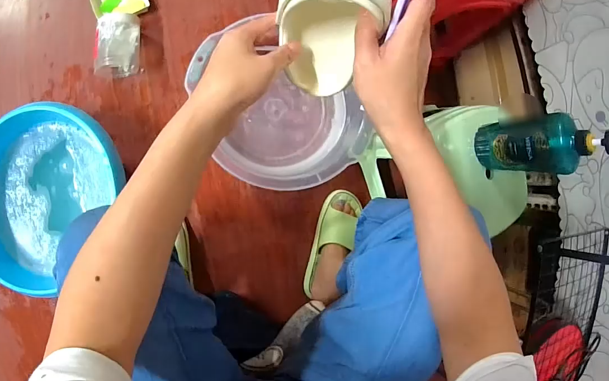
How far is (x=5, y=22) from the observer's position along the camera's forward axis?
0.560 m

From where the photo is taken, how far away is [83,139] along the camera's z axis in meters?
0.573

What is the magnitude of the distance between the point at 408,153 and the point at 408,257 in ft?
0.410

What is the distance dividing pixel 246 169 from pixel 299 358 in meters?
0.346

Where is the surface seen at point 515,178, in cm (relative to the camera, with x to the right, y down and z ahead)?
(41.9, -3.3, 59.1)

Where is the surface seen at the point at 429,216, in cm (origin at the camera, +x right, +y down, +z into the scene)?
(11.1, 2.1, 29.0)

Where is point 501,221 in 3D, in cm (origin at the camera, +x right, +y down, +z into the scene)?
(38.3, 5.0, 58.8)

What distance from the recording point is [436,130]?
0.549m

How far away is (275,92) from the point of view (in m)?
0.741

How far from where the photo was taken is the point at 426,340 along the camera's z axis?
0.357 m

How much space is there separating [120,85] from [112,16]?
0.537 feet

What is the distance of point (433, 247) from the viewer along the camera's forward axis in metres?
0.292

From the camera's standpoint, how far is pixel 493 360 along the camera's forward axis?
0.750 feet

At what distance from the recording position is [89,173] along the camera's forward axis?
0.575m

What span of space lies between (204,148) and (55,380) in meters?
0.207

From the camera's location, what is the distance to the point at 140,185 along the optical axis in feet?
0.765

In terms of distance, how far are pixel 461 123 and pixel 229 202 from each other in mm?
491
